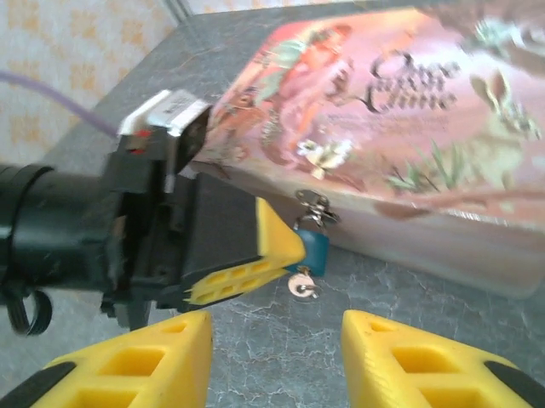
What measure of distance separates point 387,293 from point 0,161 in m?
0.675

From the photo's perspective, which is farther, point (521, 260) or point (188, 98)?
point (188, 98)

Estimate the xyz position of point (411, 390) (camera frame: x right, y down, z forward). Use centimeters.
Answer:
(2.3, 3.2, 5.6)

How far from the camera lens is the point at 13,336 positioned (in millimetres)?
343

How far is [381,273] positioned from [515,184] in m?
0.110

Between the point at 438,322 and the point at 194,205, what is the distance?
6.41 inches

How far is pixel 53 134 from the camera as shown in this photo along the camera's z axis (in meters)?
0.627

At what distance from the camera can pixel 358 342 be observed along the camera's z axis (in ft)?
0.253

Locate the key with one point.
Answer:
[300,286]

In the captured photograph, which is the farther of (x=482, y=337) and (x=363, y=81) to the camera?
(x=363, y=81)

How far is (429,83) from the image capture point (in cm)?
20.3

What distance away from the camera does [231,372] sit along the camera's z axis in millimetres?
235

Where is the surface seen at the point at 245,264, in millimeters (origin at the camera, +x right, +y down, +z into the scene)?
(-14, 30, 159)

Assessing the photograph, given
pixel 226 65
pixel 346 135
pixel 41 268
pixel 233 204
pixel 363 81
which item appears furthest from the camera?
pixel 226 65

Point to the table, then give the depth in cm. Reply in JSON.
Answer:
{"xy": [358, 281], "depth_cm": 23.8}

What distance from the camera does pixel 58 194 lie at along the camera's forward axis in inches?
5.62

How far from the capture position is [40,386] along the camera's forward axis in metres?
0.057

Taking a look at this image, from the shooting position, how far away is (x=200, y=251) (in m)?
0.151

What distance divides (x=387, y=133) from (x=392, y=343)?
0.482 ft
